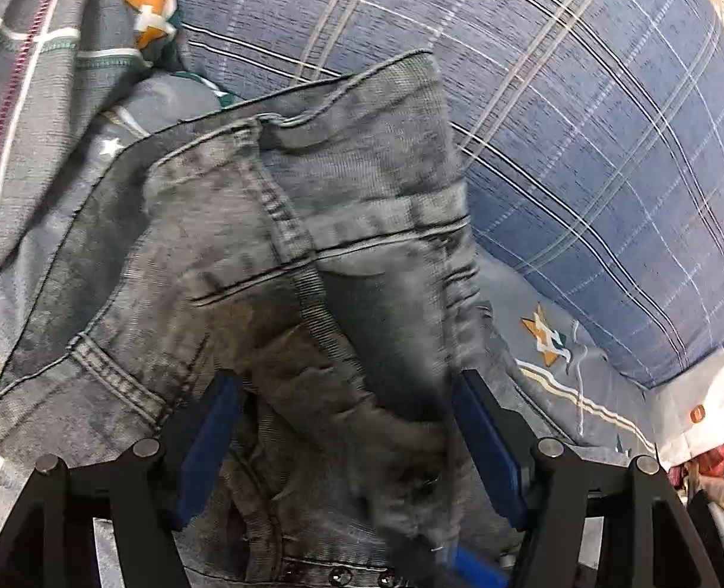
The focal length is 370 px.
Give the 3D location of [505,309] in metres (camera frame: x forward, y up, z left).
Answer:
(0.335, -0.016, -0.139)

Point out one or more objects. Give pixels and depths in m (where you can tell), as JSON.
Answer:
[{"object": "pillow", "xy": [554, 80], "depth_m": 0.226}, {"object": "pants", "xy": [300, 253]}]

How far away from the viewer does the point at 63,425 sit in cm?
12.3

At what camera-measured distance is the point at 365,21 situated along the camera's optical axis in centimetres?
20.9

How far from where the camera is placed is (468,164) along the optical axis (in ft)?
0.930

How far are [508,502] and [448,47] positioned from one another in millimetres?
276

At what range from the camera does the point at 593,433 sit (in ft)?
1.133

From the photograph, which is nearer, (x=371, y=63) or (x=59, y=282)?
(x=59, y=282)

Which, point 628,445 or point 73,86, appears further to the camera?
point 628,445

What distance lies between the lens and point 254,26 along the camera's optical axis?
21.1 cm

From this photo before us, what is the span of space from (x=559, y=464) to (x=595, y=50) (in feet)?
1.012

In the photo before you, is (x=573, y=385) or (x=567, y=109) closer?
(x=567, y=109)

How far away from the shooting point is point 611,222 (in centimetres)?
30.4

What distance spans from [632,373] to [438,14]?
1.910 ft

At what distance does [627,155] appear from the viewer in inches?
10.10

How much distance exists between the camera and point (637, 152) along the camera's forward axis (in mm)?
253

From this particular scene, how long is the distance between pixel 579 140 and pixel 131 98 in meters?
0.372

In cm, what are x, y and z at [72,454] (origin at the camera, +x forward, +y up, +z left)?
(11.9, -7.9, 13.6)
